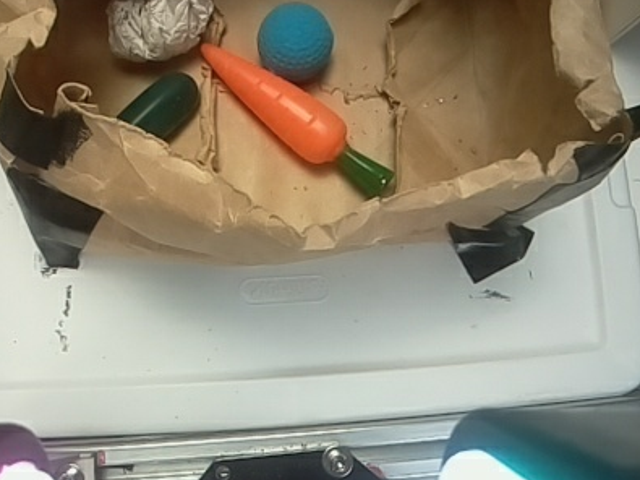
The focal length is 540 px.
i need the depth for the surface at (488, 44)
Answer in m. I'd say 0.32m.
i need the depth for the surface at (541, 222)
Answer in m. I'd say 0.32m.
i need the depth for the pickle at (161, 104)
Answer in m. I'd say 0.28m.
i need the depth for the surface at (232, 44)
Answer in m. I'd say 0.31m.
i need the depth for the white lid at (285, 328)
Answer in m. I'd say 0.29m.
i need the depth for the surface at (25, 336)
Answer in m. I'd say 0.26m.
